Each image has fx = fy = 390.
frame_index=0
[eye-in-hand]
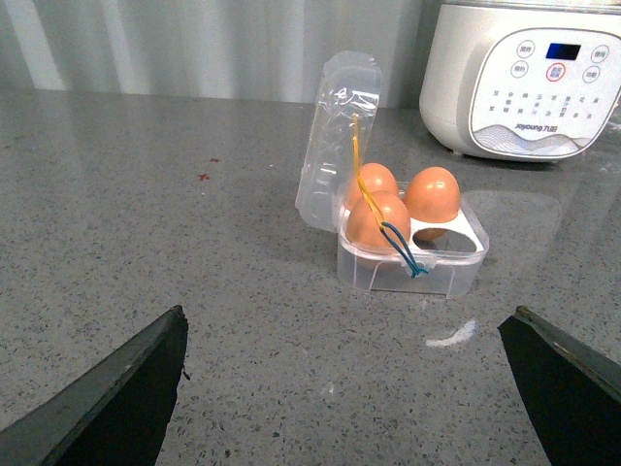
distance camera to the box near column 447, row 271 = 24.7 cm
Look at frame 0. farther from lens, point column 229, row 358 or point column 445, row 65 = point column 445, row 65
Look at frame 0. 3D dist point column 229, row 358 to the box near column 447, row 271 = 14.3 cm
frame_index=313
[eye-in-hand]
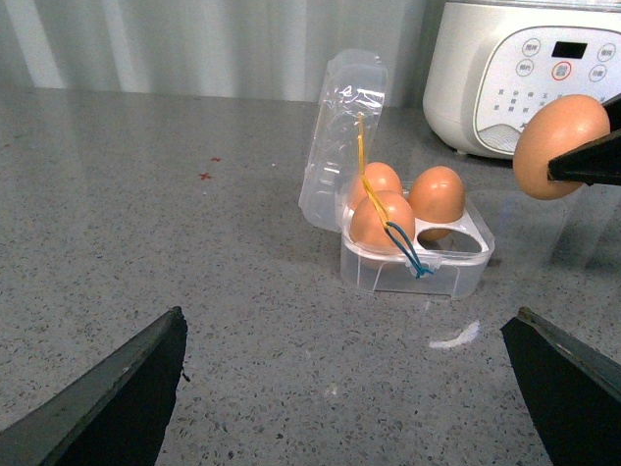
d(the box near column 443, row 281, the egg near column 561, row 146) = 10.3 cm
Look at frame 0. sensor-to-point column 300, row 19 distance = 64.0 cm
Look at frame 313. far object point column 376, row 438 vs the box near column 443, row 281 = the box near column 443, row 281
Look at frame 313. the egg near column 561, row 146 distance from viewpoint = 22.0 cm
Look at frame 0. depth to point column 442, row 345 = 22.5 cm
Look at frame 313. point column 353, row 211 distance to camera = 26.6 cm
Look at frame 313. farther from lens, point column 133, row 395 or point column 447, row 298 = point column 447, row 298
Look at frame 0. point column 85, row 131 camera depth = 51.6 cm
